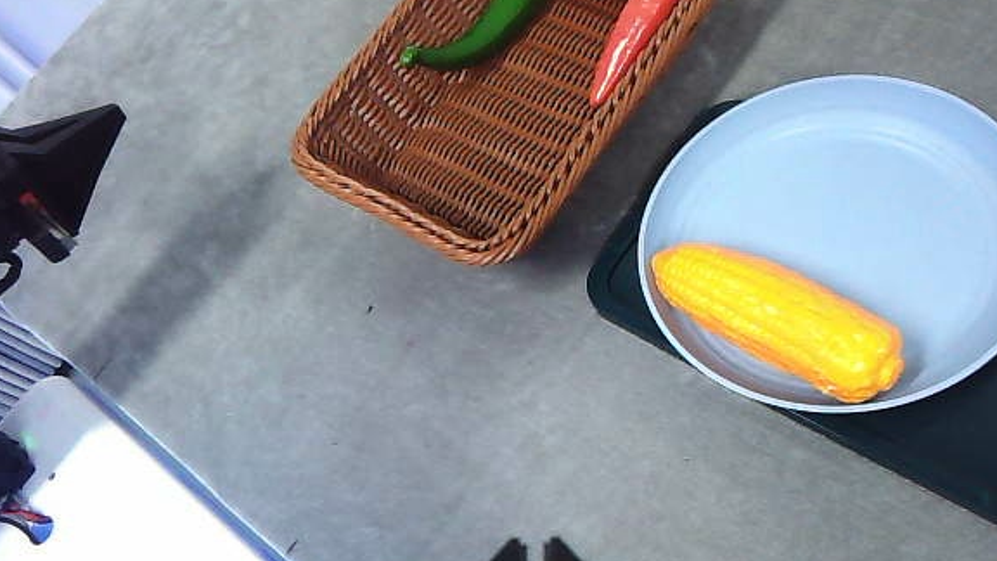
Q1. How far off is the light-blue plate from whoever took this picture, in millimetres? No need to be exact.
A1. 438 millimeters

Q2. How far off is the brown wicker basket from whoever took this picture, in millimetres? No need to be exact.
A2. 538 millimeters

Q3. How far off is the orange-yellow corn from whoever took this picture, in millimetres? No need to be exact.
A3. 380 millimeters

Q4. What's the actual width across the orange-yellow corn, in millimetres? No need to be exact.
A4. 47 millimeters

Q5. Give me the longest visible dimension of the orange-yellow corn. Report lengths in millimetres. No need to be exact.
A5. 137 millimeters

